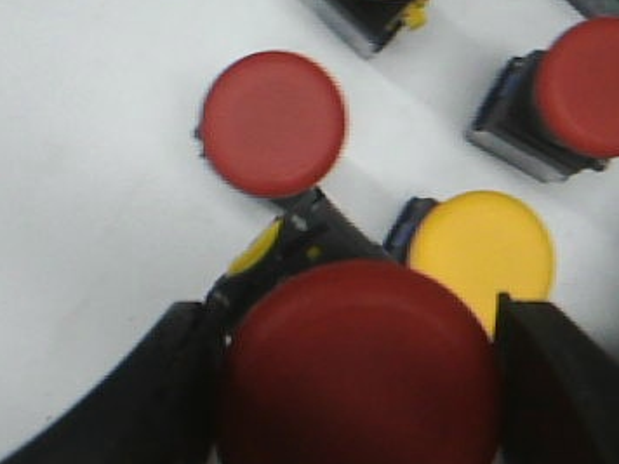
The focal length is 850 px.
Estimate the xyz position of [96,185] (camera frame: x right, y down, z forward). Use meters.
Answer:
(-0.071, -0.016, 0.289)

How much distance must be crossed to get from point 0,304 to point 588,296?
0.648ft

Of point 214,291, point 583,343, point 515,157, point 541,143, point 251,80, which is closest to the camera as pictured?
point 583,343

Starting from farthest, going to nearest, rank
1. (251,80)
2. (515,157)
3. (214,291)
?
1. (515,157)
2. (251,80)
3. (214,291)

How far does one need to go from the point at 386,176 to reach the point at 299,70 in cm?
8.5

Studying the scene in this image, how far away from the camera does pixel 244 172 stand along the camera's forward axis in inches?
8.54

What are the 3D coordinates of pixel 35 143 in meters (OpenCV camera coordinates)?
(-0.091, -0.030, 0.288)

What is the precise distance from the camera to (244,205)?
0.292 meters

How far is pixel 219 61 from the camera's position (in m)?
0.293

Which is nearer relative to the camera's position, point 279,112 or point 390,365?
point 390,365

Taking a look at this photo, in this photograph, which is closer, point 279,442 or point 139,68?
point 279,442

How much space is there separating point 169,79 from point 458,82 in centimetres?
10.1

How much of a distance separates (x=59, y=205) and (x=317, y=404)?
0.655ft

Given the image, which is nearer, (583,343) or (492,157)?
(583,343)

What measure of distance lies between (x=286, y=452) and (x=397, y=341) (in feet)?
0.065

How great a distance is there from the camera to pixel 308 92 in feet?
0.715

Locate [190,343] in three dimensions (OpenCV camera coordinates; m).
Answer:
(-0.015, 0.014, 0.110)

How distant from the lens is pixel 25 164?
0.288 meters

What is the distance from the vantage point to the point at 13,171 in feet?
0.944

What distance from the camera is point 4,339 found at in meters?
0.286

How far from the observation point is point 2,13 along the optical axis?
0.289 metres

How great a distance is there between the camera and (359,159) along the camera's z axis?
11.59 inches

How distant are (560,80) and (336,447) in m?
0.145
